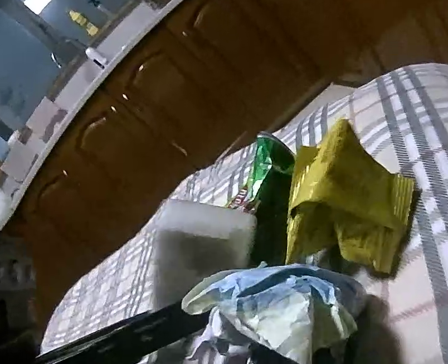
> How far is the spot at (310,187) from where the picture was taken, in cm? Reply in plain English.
The depth of the spot at (310,187) is 13.3 cm.
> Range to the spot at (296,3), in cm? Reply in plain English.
From the lens, the spot at (296,3) is about 101.7 cm away.
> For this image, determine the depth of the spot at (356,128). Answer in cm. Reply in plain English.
The depth of the spot at (356,128) is 20.5 cm.
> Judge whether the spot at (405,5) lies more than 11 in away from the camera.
yes
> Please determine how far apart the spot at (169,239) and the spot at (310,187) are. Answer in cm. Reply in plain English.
The vector from the spot at (169,239) to the spot at (310,187) has a length of 7.0 cm.
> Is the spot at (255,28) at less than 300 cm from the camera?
yes
